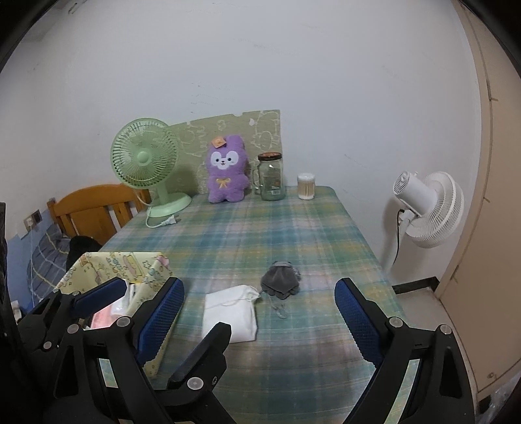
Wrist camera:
**If an object sitting exactly at the photo's centre swapped places with the white standing fan at (423, 208), which way would that object move, right or left?
(A) right
(B) left**
(A)

**In a mirror-image copy of the picture, is the wooden chair at (94, 208) farther right than the white standing fan at (423, 208)?
(A) yes
(B) no**
(A)

**Hauling the wooden chair at (94, 208) over to the purple plush at (226, 169), which side of the wooden chair at (94, 208) is the leading side, left or right?
(A) left
(B) right**
(B)

